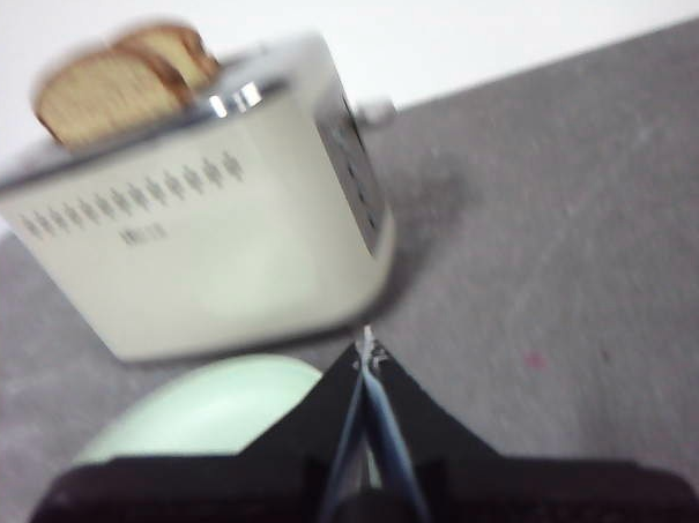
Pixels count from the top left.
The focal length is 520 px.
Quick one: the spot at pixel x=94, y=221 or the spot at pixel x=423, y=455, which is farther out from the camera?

The spot at pixel x=94, y=221

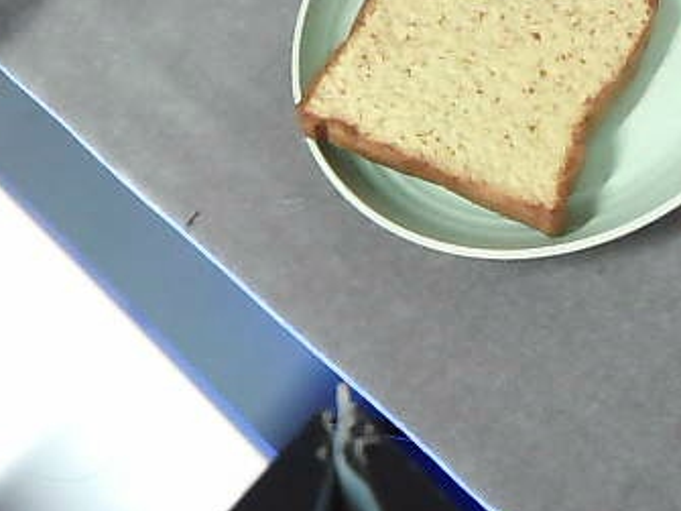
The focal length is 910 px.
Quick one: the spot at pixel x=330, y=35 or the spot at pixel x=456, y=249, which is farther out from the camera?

The spot at pixel x=330, y=35

